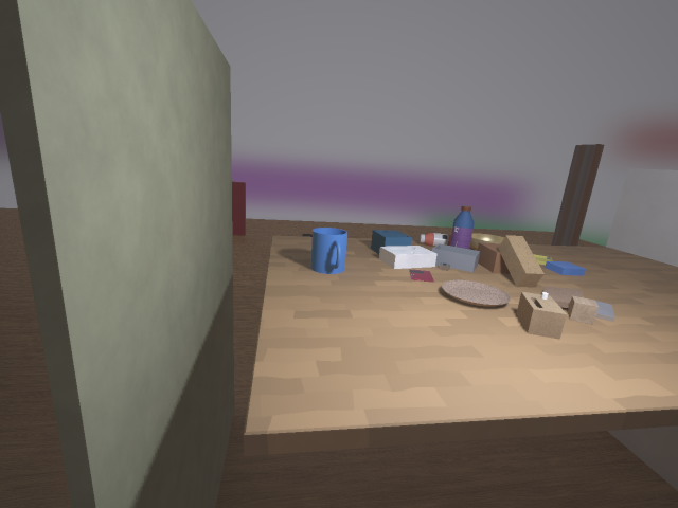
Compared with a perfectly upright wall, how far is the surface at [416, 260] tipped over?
0°
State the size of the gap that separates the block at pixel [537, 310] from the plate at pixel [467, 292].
0.9 in
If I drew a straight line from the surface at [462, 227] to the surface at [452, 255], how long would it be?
6.0 in
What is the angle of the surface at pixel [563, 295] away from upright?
81°
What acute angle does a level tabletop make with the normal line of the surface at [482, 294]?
88°
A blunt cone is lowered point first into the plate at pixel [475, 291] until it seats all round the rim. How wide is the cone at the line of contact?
5.4 in
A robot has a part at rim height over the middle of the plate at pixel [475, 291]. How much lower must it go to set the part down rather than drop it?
0.4 in
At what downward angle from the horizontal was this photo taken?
15°
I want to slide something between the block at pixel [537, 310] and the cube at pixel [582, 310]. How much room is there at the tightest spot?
2.0 in
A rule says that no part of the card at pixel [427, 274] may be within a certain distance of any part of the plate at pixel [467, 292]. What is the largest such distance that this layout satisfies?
1.5 in
